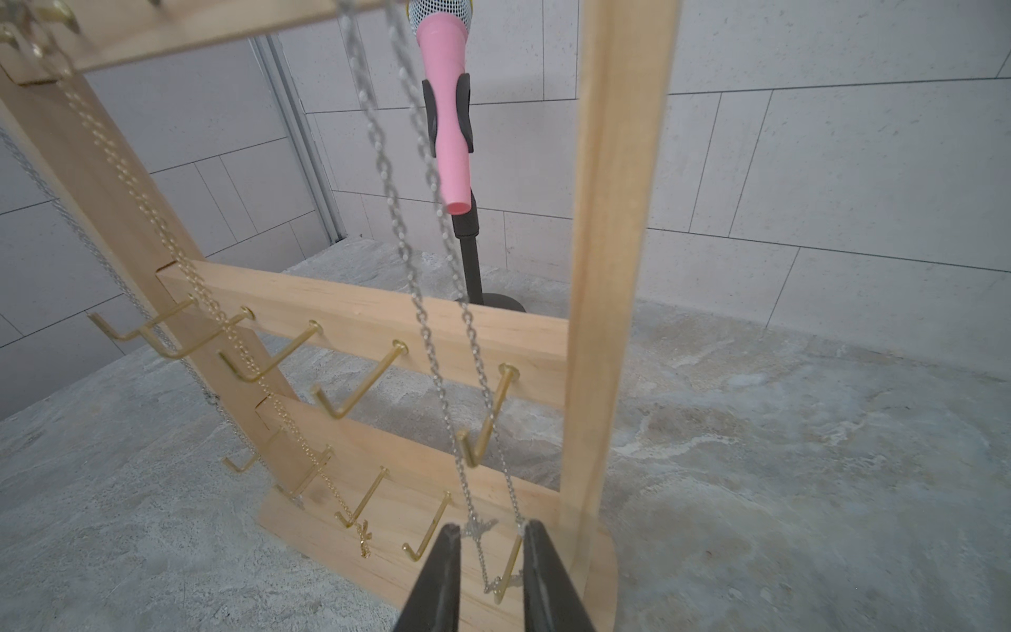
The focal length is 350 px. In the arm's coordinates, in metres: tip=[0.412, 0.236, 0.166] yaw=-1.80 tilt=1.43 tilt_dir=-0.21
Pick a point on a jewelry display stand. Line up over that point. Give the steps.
Jewelry display stand: at (606, 275)
Where the gripper would land: below the picture
Gap right in the picture ≈ 0.028 m
Gap up in the picture ≈ 0.012 m
Picture right, in the arm's axes = (cos(yaw), sin(yaw)) = (cos(-1.80), sin(-1.80)) = (-0.227, -0.974)
Picture up, in the arm's axes = (-sin(yaw), cos(yaw)) = (0.974, -0.227)
Move = gap right * picture right + gap up * picture up = 0.028 * (-0.227, -0.974) + 0.012 * (0.974, -0.227) = (0.005, -0.030) m
Target = tip + move = (0.412, 0.236) + (0.005, -0.030) = (0.417, 0.206) m
Length of the move = sqrt(0.005^2 + (-0.030)^2) = 0.030 m
Lined up to begin with (within 0.02 m)? 0.030 >= 0.02, so no
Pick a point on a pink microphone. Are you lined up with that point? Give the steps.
Pink microphone: at (446, 109)
Where the gripper would land: below the picture
Gap right in the picture ≈ -0.027 m
Gap up in the picture ≈ 0.253 m
Picture right, in the arm's axes = (cos(yaw), sin(yaw)) = (cos(-1.80), sin(-1.80)) = (-0.227, -0.974)
Picture up, in the arm's axes = (-sin(yaw), cos(yaw)) = (0.974, -0.227)
Move = gap right * picture right + gap up * picture up = -0.027 * (-0.227, -0.974) + 0.253 * (0.974, -0.227) = (0.253, -0.031) m
Target = tip + move = (0.412, 0.236) + (0.253, -0.031) = (0.665, 0.205) m
Length of the move = sqrt(0.253^2 + (-0.031)^2) = 0.255 m
Lined up (within 0.02 m)? 0.255 >= 0.02, so no
